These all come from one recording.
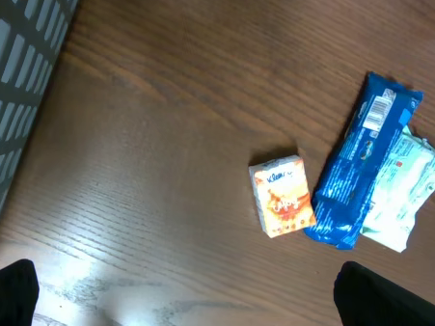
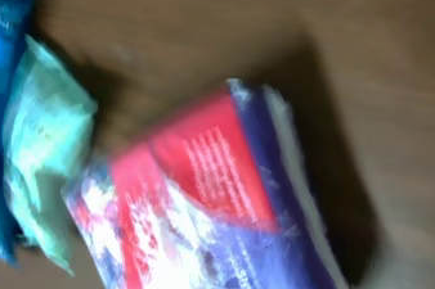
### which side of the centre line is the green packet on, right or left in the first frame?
Right

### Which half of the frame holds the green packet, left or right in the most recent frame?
Left

